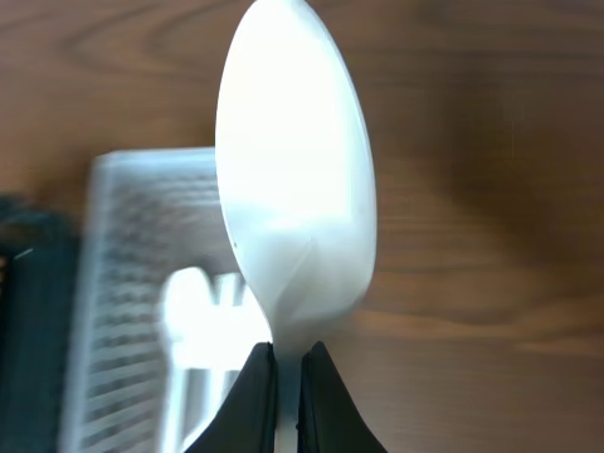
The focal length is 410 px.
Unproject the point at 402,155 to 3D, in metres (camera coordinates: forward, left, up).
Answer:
(0.308, -0.075, 0.053)

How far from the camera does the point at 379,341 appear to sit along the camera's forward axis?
0.937 ft

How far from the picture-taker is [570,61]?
0.993 ft

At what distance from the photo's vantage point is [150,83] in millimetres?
355

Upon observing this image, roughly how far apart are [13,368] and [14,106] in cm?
23.9

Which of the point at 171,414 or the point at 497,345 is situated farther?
the point at 171,414

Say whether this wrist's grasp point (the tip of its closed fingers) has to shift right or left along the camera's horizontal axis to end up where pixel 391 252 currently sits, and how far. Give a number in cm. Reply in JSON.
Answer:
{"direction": "right", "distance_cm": 6.8}

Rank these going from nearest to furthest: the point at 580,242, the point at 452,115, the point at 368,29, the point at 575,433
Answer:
the point at 575,433 → the point at 580,242 → the point at 452,115 → the point at 368,29

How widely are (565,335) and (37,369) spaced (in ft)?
1.255

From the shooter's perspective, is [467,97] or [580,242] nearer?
[580,242]

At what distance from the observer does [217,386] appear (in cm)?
29.3

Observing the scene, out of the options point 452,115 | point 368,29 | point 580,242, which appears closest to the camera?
point 580,242

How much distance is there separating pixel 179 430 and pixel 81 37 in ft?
1.182

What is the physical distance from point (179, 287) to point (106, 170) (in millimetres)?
111

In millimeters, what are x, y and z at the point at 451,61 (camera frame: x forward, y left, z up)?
(317, -114, 127)

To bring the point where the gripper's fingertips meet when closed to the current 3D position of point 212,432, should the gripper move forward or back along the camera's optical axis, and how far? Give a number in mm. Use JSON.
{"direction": "back", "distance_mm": 37}

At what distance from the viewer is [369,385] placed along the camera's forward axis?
28.1 centimetres

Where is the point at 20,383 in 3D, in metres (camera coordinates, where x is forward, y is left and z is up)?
(0.309, 0.220, -0.123)

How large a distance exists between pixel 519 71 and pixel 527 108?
0.101 feet

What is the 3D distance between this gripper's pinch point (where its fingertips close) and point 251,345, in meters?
0.210

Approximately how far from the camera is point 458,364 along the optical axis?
27.5 cm

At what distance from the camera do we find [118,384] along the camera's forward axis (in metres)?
0.266

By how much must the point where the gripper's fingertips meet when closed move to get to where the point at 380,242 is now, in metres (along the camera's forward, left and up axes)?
(0.204, -0.060, 0.023)

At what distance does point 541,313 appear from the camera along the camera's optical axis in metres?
0.273

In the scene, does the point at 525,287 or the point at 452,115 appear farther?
the point at 452,115

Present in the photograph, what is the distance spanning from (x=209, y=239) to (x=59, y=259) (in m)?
0.130

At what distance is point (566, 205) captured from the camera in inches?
11.17
